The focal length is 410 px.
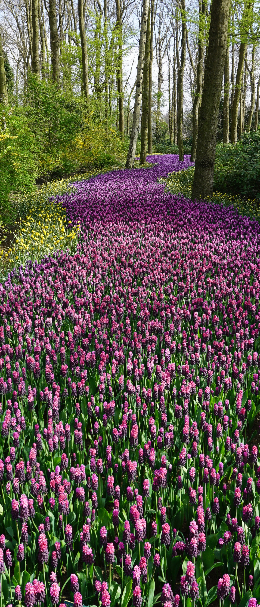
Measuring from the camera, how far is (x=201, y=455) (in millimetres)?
2135

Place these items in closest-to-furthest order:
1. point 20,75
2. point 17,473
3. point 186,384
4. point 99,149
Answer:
point 17,473 → point 186,384 → point 99,149 → point 20,75

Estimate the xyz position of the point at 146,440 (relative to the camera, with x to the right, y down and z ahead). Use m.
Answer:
(0.10, 0.86, 2.56)

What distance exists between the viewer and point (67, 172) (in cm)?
1789

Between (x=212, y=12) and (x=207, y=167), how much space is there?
327cm

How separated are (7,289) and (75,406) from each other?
267 cm

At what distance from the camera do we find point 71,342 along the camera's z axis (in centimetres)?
355

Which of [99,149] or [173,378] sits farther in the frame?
[99,149]

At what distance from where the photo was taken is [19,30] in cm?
4253

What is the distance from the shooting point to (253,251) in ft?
19.8

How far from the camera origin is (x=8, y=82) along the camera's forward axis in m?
31.8

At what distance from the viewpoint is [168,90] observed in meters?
48.9

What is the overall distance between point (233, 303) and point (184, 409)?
5.97ft

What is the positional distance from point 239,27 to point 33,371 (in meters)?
15.0

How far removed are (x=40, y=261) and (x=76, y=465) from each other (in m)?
4.04

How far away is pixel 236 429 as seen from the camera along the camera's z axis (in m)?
2.62

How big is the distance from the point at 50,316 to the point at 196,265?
220 centimetres

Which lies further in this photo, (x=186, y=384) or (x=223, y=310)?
(x=223, y=310)

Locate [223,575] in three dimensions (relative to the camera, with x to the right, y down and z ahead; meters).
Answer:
(0.34, 1.00, 1.50)

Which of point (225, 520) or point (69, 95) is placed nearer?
point (225, 520)

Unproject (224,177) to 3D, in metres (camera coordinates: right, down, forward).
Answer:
(2.70, -3.63, 11.69)

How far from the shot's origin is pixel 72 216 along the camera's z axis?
352 inches

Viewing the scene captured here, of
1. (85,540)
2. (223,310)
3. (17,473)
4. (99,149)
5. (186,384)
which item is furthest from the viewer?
(99,149)
